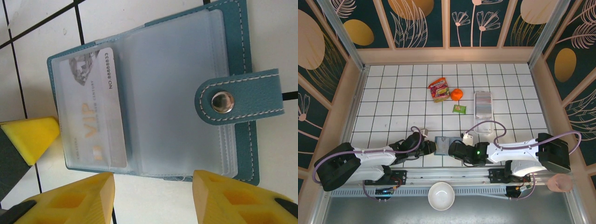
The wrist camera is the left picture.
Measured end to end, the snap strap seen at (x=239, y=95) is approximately 1.5 inches.
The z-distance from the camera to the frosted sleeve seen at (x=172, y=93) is 4.5 inches.
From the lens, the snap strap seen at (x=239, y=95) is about 3.1 inches away.
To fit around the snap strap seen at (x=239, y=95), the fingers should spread 0.8 inches.
